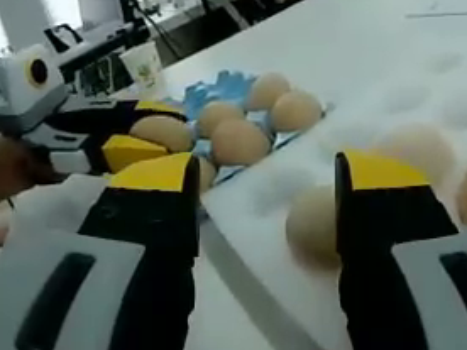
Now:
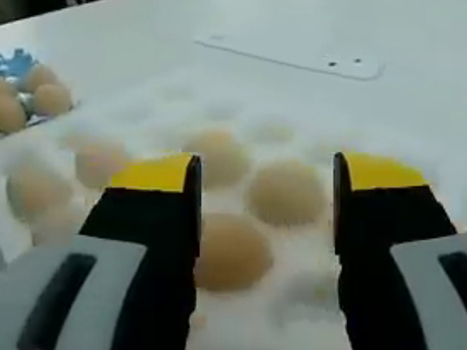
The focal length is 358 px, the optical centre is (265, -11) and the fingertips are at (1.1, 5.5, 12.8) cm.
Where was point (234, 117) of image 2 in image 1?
out of view
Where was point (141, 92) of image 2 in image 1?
[396, 76]
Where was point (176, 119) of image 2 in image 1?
[459, 88]
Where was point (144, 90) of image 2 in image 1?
[398, 73]
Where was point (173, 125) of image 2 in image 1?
[460, 96]
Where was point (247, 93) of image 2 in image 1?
out of view
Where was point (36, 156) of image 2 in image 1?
[304, 181]
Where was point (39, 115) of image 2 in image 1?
[286, 132]
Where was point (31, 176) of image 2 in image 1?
[308, 207]
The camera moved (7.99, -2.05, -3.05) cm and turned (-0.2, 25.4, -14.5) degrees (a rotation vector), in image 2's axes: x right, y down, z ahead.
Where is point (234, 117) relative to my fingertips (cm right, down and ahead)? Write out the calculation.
Same point in image 1: out of view, so can't triangulate
Estimated depth ≈ 26.6 cm
Right of the camera ≈ -2.5 cm
Down from the camera ≈ 10.0 cm
Offset = (right, down, depth) − fingertips = (-2.5, 10.0, 26.6) − (1.1, 5.5, 12.8) = (-3.6, 4.5, 13.8) cm
If I closed now, would that point be between the fingertips? no
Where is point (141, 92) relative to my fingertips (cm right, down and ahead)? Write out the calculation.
Same point in image 1: (396, 76)
Lens distortion: too large to triangulate
Estimated depth ≈ 30.7 cm
Right of the camera ≈ -11.5 cm
Down from the camera ≈ 9.5 cm
Offset = (right, down, depth) − fingertips = (-11.5, 9.5, 30.7) − (1.1, 5.5, 12.8) = (-12.6, 4.0, 17.9) cm
If I closed now, would that point be between the fingertips? no
